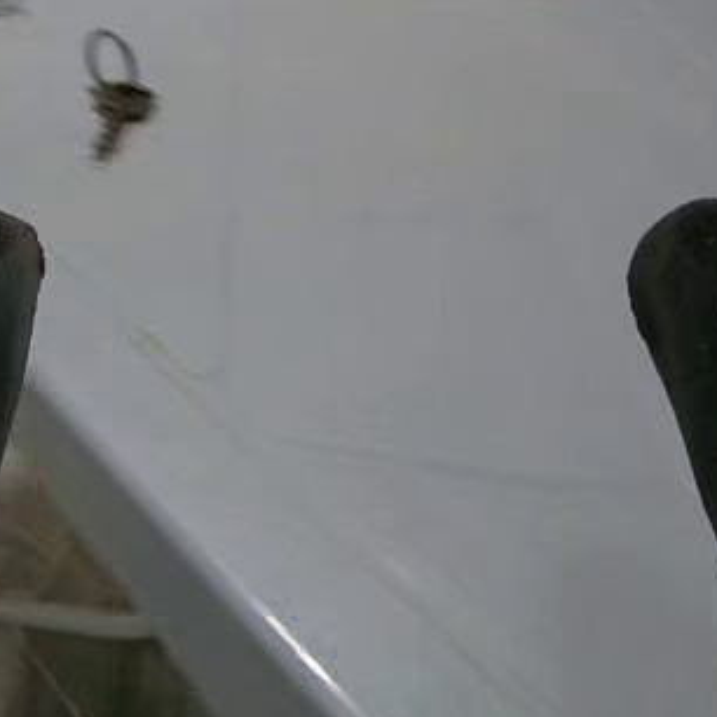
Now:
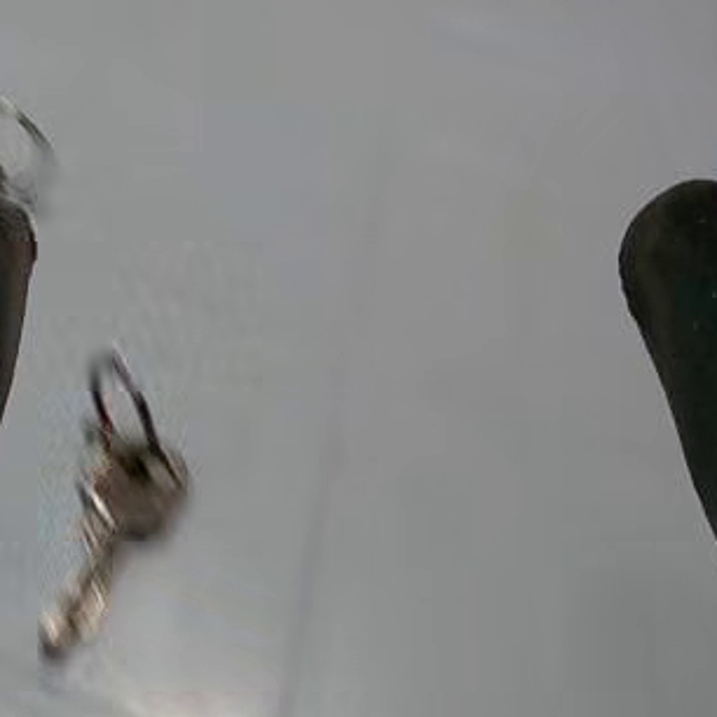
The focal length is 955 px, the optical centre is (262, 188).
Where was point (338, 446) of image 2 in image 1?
[239, 86]
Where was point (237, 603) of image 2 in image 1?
[196, 139]
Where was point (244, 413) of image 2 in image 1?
[180, 77]
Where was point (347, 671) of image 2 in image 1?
[262, 155]
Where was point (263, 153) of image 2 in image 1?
out of view
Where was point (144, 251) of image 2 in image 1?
[97, 23]
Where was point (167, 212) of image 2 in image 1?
[106, 6]
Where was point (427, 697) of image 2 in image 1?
[307, 159]
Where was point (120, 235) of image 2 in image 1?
[79, 17]
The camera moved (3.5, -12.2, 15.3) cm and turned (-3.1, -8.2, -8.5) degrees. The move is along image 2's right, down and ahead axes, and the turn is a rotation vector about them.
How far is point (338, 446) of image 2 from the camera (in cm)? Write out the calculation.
Same point in image 1: (239, 86)
Lens distortion: small
With the camera's turn undone = (239, 86) rotated by (3.1, 8.2, 8.5) degrees = (396, 40)
Disparity in y = 40 − 446 = -406 px
Pixels from centre = 40 − 188 = -148 px
Depth = (focal length × move down − pixels from centre × move ahead) / disparity = (955 × (-12.2) − (-148) × 15.3) / (-406) = (-11651 − (-2264.4)) / (-406) = -9386.6 / (-406) = 23.1 cm
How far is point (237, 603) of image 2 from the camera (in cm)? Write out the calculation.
Same point in image 1: (196, 139)
Lens distortion: small
With the camera's turn undone = (196, 139) rotated by (3.1, 8.2, 8.5) degrees = (344, 88)
Disparity in y = 88 − 603 = -515 px
Pixels from centre = 88 − 188 = -100 px
Depth = (focal length × move down − pixels from centre × move ahead) / disparity = (955 × (-12.2) − (-100) × 15.3) / (-515) = (-11651 − (-1530)) / (-515) = -10121 / (-515) = 19.7 cm
